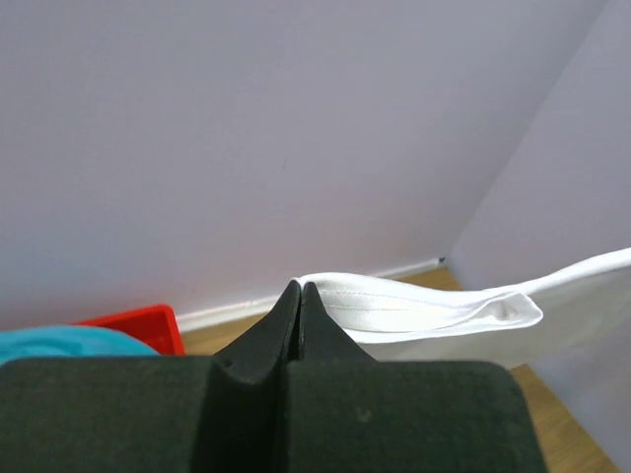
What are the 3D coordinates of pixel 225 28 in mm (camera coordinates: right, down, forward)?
(-104, -240, 430)

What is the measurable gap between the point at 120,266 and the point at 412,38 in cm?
55.4

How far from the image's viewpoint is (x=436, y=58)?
0.582 meters

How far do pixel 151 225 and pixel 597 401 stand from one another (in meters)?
0.901

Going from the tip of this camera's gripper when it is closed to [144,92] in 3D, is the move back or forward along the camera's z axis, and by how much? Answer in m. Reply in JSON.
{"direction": "forward", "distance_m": 0.291}

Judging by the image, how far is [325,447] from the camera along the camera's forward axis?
29 millimetres

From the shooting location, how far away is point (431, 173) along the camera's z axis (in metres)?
0.773

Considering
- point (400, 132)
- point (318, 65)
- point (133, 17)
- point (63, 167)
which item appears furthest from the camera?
point (400, 132)

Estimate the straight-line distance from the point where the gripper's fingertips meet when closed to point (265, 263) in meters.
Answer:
0.605

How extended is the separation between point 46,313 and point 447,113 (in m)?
0.739

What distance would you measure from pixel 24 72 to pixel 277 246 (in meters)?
0.445

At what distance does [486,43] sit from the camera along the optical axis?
60.3 cm

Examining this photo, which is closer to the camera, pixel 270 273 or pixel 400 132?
pixel 400 132

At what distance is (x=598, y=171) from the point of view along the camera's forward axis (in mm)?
705

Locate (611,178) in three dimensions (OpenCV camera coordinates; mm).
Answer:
(531, -113, 689)

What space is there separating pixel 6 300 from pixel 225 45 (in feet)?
1.567

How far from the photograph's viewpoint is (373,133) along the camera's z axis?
635mm

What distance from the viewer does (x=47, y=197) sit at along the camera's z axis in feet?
1.562

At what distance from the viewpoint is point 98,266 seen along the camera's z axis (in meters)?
0.582

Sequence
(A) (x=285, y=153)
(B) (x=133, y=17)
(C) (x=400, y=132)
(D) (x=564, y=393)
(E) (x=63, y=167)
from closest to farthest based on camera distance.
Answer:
(B) (x=133, y=17) → (E) (x=63, y=167) → (A) (x=285, y=153) → (C) (x=400, y=132) → (D) (x=564, y=393)

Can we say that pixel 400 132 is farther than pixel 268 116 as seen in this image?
Yes

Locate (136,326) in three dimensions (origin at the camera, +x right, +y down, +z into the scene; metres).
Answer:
(-0.304, 0.143, 0.643)

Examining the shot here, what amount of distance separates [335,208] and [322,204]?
3.3 cm

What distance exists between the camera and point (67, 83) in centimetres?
40.2

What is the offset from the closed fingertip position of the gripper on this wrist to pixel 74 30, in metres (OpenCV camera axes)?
(-0.232, -0.226, 0.225)

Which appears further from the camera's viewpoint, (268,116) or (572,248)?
(572,248)

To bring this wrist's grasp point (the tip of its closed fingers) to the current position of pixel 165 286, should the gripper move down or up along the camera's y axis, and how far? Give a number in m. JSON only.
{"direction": "down", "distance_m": 0.060}
